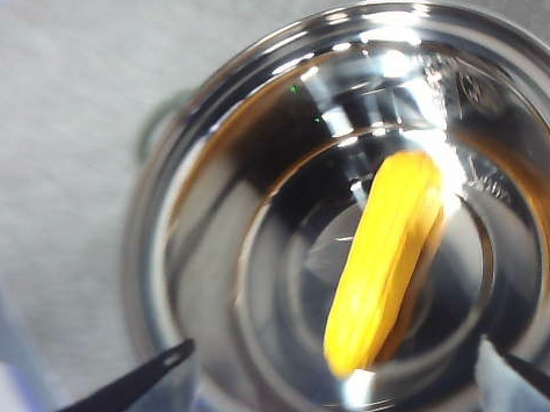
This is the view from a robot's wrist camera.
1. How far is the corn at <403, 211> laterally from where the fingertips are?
Right by 3.6 centimeters
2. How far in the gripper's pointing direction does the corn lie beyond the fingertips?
Roughly 16.1 centimeters
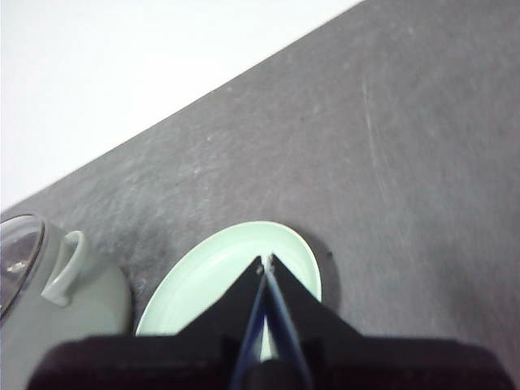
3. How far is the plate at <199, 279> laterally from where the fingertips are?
Left by 7.3 centimeters
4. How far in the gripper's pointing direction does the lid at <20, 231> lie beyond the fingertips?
Roughly 27.3 centimeters
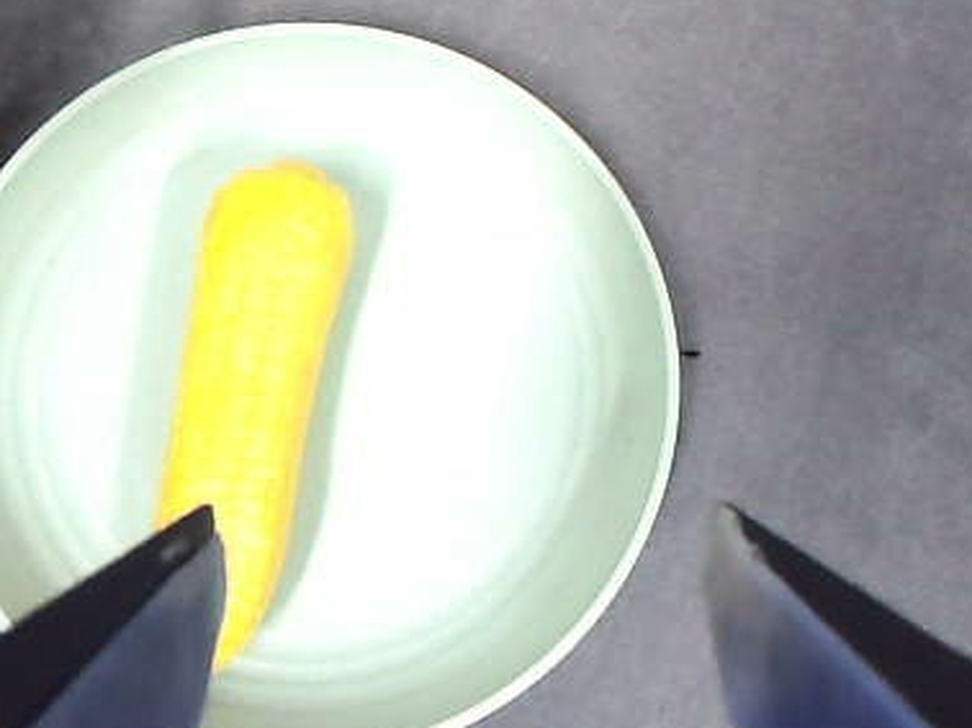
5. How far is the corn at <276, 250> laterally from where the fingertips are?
Left by 5.0 centimeters
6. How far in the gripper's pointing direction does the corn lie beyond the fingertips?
Roughly 17.1 centimeters
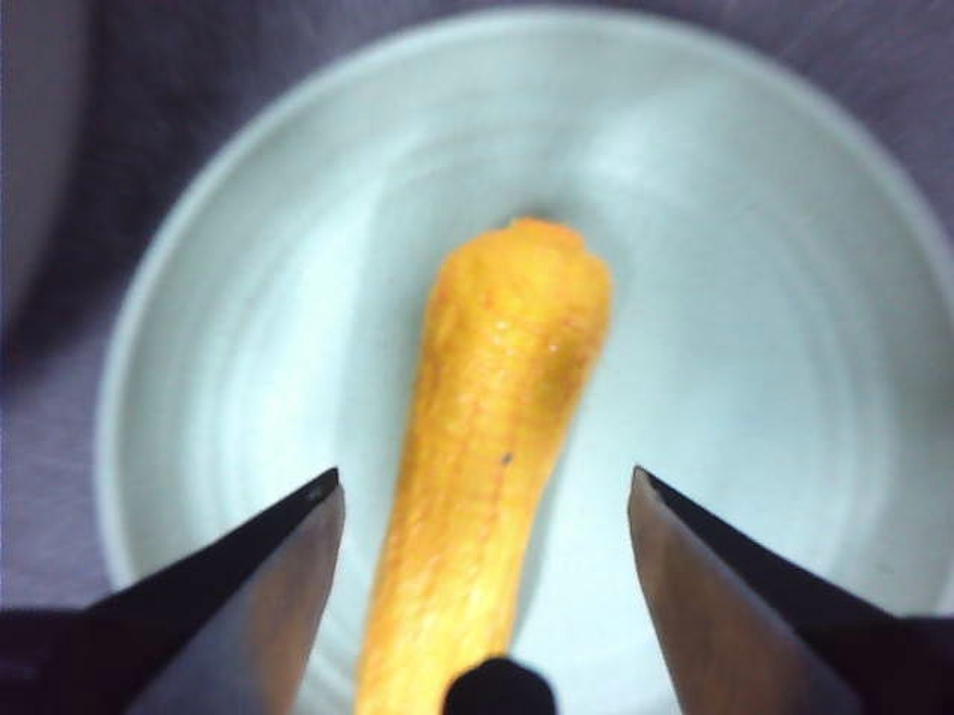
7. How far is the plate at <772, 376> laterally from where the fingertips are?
Right by 7.4 centimeters
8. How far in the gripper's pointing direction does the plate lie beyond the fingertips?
Roughly 4.6 centimeters
